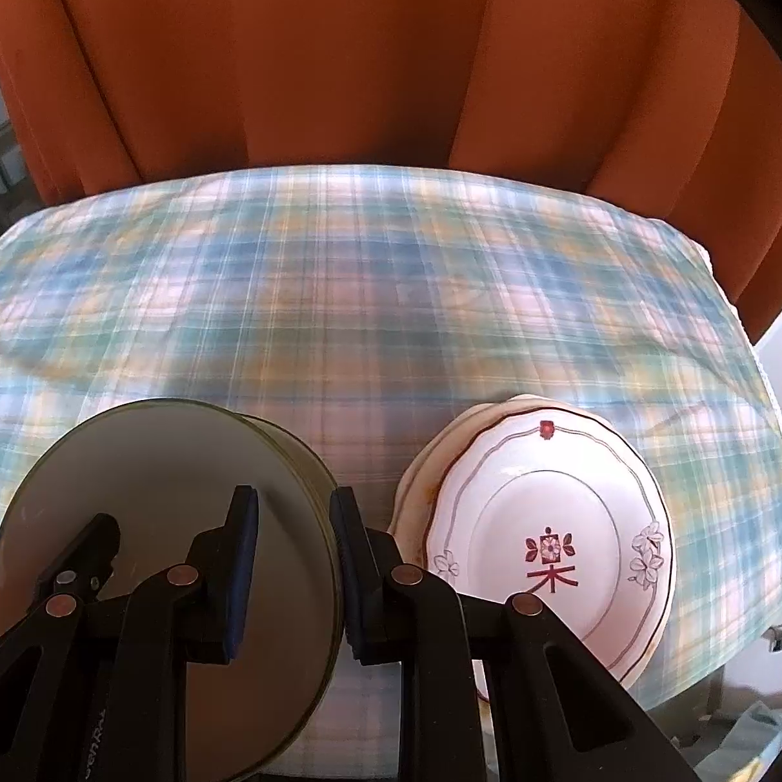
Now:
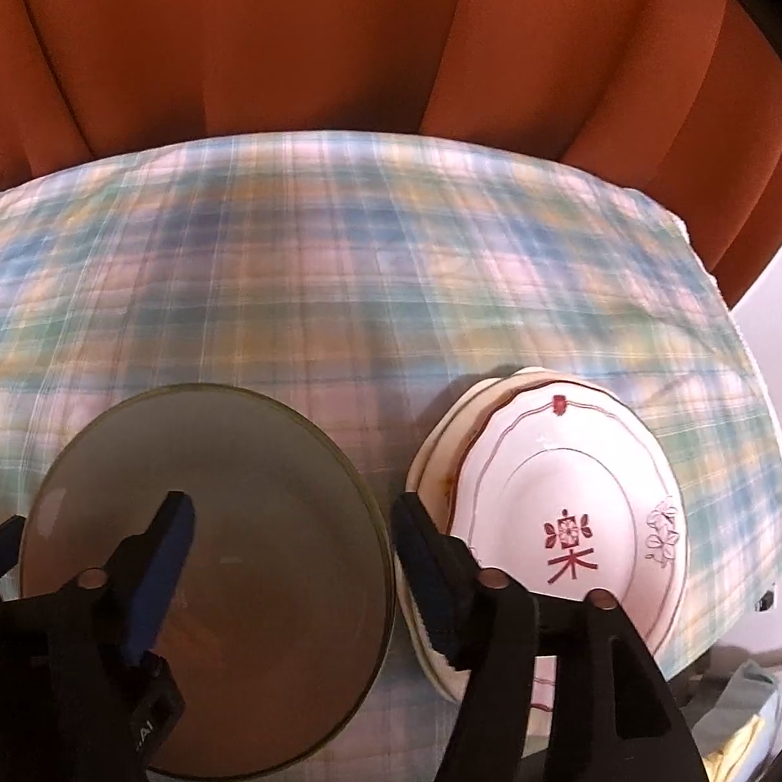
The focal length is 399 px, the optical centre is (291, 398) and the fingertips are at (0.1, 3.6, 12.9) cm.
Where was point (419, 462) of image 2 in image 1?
[409, 474]
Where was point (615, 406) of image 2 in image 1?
[605, 433]
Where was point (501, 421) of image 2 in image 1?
[485, 441]
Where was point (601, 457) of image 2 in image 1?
[589, 480]
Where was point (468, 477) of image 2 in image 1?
[449, 489]
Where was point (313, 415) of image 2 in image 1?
[325, 429]
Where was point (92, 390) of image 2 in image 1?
[135, 396]
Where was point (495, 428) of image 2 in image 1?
[479, 448]
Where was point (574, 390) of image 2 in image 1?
[563, 416]
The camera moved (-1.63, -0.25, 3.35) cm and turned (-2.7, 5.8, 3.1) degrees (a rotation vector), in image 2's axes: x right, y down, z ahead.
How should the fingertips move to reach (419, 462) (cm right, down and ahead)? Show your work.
Same point in image 1: (409, 474)
Lens distortion: small
With the camera's turn undone = (409, 474) rotated by (2.7, -5.8, -3.1) degrees = (369, 448)
Disparity in x = 369 - 419 = -50 px
Pixels from centre = 369 - 291 = 78 px
Depth = (focal length * move right - pixels from centre * move ahead) / disparity = (399 * (-1.63) - 78 * 3.35) / (-50) = (-650.37 - 261.3) / (-50) = -911.67 / (-50) = 18.2 cm
Right of the camera ≈ 6.2 cm
Down from the camera ≈ 3.1 cm
Offset = (right, down, depth) - fingertips = (6.2, 3.1, 18.2) - (0.1, 3.6, 12.9) = (6.1, -0.5, 5.3) cm
Between the fingers? no
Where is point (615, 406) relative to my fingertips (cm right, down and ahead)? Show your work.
Same point in image 1: (605, 433)
Lens distortion: too large to triangulate
Depth by eye ≈ 18.0 cm
Right of the camera ≈ 19.4 cm
Down from the camera ≈ 0.4 cm
Offset = (right, down, depth) - fingertips = (19.4, 0.4, 18.0) - (0.1, 3.6, 12.9) = (19.3, -3.2, 5.1) cm
Between the fingers? no
